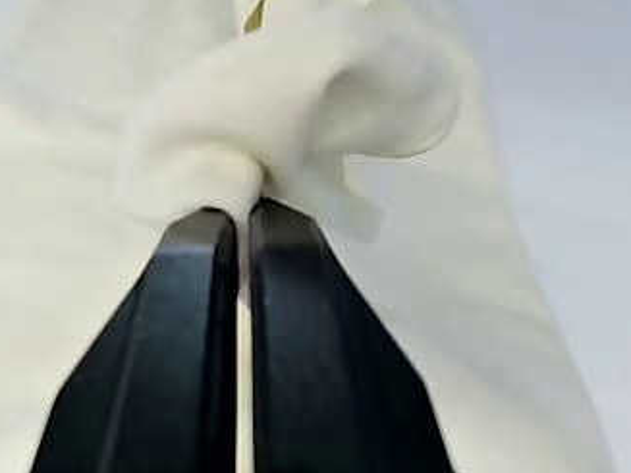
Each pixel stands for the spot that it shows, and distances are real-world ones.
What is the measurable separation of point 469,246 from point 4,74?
0.226m

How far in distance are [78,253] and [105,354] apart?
0.163m

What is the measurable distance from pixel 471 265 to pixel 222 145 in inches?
6.71

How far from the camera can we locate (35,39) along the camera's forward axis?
0.930 ft

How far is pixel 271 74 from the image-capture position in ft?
0.312

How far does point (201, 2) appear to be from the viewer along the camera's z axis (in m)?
0.328

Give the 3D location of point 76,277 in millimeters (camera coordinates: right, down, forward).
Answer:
(-87, 15, 208)

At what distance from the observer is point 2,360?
7.30 inches

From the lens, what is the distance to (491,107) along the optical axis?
1.030 feet

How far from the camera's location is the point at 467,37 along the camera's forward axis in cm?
35.2

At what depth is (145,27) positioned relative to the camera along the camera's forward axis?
306 millimetres

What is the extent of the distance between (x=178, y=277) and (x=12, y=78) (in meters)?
0.243

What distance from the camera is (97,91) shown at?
270 millimetres

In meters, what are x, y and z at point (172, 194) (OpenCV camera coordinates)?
(-0.024, -0.007, 0.096)

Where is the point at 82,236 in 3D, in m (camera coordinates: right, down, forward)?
(-0.089, 0.000, 0.219)

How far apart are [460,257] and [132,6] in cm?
22.3

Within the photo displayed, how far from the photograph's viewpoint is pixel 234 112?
0.095 metres
